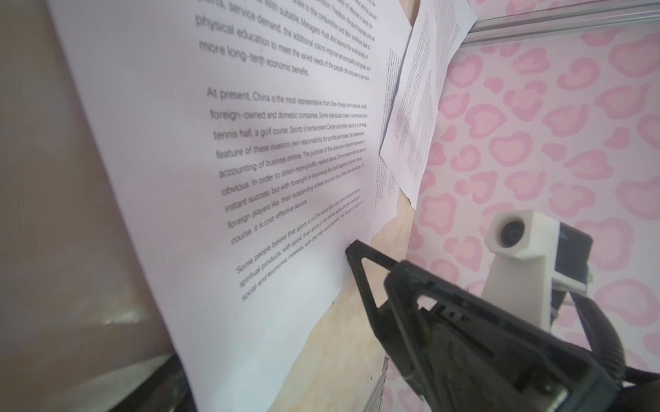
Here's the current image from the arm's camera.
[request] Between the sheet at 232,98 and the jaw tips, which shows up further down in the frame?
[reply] The jaw tips are further down in the frame.
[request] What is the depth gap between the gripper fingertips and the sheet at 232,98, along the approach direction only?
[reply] Something like 3.1 centimeters.
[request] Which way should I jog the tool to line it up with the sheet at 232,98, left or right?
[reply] Easy: left.
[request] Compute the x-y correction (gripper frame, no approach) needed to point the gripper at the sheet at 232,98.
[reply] You'd move 3.1 centimeters left and 8.3 centimeters up.
